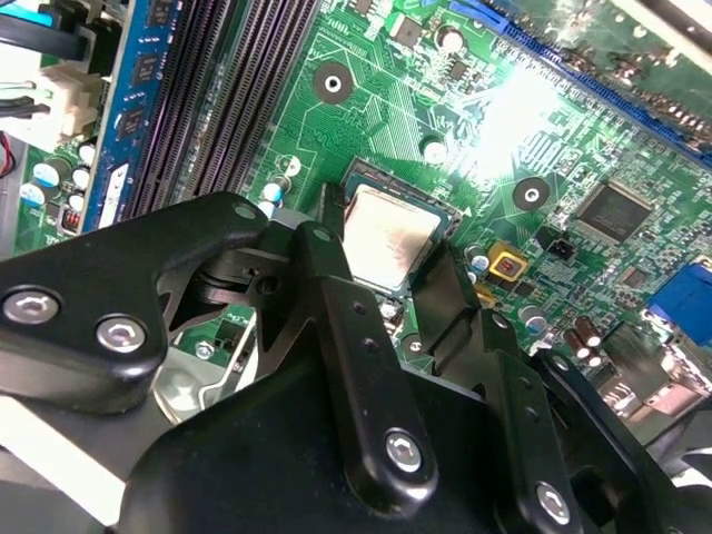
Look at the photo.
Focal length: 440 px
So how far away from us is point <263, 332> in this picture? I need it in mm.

Depth: 109 millimeters.

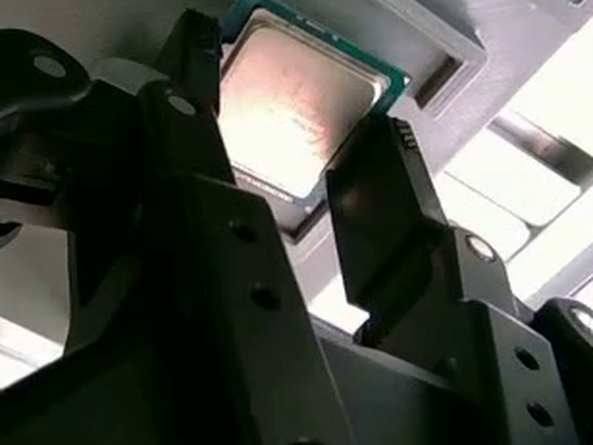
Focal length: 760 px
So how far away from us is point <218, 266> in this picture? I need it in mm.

Depth: 81 millimeters.

